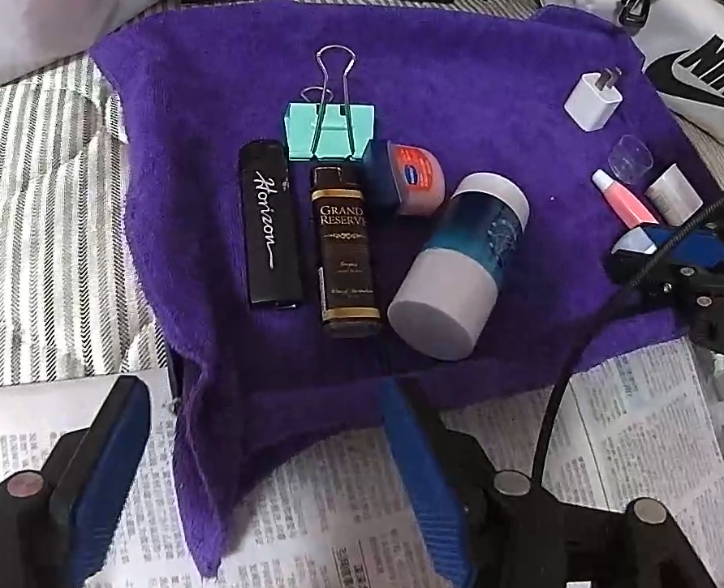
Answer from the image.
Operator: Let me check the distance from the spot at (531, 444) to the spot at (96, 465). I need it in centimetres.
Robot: 17.4 cm
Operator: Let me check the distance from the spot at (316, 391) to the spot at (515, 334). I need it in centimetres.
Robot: 10.3 cm
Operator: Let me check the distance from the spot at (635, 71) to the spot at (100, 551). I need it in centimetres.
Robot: 39.3 cm
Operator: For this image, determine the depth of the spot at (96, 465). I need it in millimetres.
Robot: 76 mm
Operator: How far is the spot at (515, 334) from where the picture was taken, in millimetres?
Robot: 213 mm
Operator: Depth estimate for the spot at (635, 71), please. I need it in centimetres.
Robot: 29.8 cm
